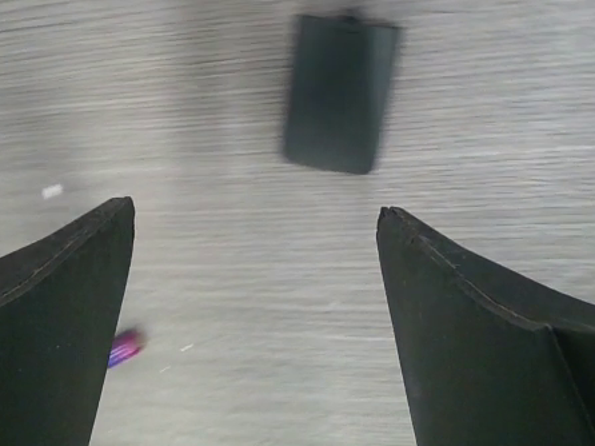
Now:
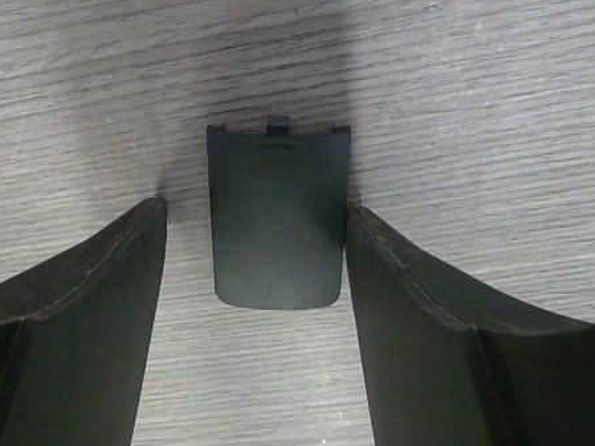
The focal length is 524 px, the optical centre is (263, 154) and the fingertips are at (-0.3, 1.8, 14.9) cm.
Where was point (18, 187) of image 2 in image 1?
[126, 50]
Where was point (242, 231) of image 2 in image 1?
[311, 102]
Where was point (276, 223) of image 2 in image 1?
[338, 96]
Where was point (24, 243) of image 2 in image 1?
[122, 97]
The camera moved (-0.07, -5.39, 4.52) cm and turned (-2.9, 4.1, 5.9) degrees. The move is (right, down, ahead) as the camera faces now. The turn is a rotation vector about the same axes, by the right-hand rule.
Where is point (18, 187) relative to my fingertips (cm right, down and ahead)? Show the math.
In image 1: (126, 50)
Lens distortion: small
Corrected for the turn = (126, 50) rotated by (2.9, -4.1, -5.9) degrees = (72, 37)
Shift in y = 37 - 187 = -150 px
Pixels from centre = 37 - 154 = -117 px
Depth = (focal length · move down - pixels from centre · move ahead) / shift = (524 · (-5.39) - (-117) · 4.52) / (-150) = (-2824.36 - (-528.84)) / (-150) = -2295.52 / (-150) = 15.3 cm
Right of the camera = (x - centre x) · depth / focal length = (18 - 263) · 15.3 / 524 = -7.2 cm
Down from the camera = (y - centre y) · depth / focal length = (187 - 154) · 15.3 / 524 = 1.0 cm
Offset = (right, down, depth) - fingertips = (-7.2, 1.0, 15.3) - (-0.3, 1.8, 14.9) = (-6.9, -0.8, 0.4) cm
Is that point where the fingertips would close? no
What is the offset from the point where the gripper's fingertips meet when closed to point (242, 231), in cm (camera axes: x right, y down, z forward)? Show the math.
In image 1: (311, 102)
Lens distortion: small
Corrected for the turn = (311, 102) rotated by (2.9, -4.1, -5.9) degrees = (267, 73)
Shift in y = 73 - 231 = -158 px
Pixels from centre = 73 - 154 = -81 px
Depth = (focal length · move down - pixels from centre · move ahead) / shift = (524 · (-5.39) - (-81) · 4.52) / (-158) = (-2824.36 - (-366.12)) / (-158) = -2458.24 / (-158) = 15.6 cm
Right of the camera = (x - centre x) · depth / focal length = (242 - 263) · 15.6 / 524 = -0.6 cm
Down from the camera = (y - centre y) · depth / focal length = (231 - 154) · 15.6 / 524 = 2.3 cm
Offset = (right, down, depth) - fingertips = (-0.6, 2.3, 15.6) - (-0.3, 1.8, 14.9) = (-0.3, 0.5, 0.7) cm
Is that point where the fingertips would close? yes
